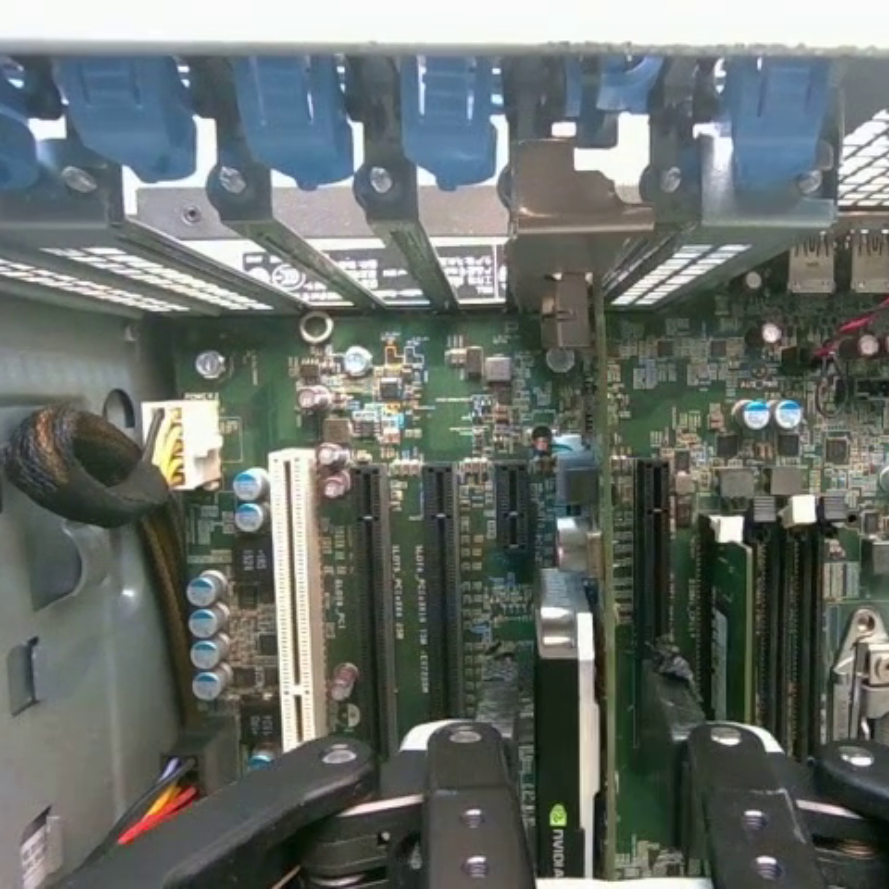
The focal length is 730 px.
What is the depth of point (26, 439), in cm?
14.6
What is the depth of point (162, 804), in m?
0.18
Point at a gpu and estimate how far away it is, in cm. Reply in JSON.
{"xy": [567, 702], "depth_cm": 14.5}
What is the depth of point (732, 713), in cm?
20.3
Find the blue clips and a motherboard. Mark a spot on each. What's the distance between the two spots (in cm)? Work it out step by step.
Blue clips: pixel (449, 113), depth: about 9.0 cm
Motherboard: pixel (843, 408), depth: about 21.8 cm
Offset across the image: about 10.5 cm
Depth offset = 21.8 - 9.0 = 12.8 cm
Distance = sqrt(offset across the image^2 + depth offset^2) = sqrt(10.5^2 + 12.8^2) = 16.6 cm
